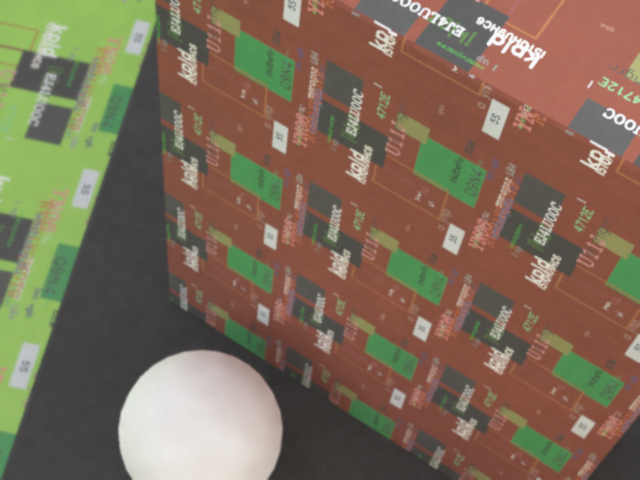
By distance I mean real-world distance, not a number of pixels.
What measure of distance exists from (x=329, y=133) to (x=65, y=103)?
3.351 ft

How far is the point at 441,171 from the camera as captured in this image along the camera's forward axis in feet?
1.062

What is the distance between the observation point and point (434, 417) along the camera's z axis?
43.8 centimetres

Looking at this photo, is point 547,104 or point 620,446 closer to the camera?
point 547,104

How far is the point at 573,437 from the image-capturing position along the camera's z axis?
39.1cm

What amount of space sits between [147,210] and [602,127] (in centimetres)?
26.8

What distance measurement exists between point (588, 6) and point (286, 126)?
0.300 feet

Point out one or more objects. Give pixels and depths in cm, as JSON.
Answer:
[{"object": "ball", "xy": [200, 421], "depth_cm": 41.4}]

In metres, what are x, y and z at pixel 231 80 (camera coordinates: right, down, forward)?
(-0.024, -0.044, 0.349)

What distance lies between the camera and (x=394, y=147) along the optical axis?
1.076 feet

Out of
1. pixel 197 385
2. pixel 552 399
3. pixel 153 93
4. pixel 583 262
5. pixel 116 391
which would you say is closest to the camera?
pixel 583 262

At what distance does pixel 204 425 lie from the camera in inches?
16.30

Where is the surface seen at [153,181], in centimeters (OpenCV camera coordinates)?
(-6.9, -2.4, 52.4)

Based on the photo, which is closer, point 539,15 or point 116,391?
point 539,15

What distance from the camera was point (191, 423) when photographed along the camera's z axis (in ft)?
1.358

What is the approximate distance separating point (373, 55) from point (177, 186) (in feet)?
0.431

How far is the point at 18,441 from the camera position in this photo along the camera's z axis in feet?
1.523

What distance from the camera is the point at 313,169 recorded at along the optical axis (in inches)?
14.15
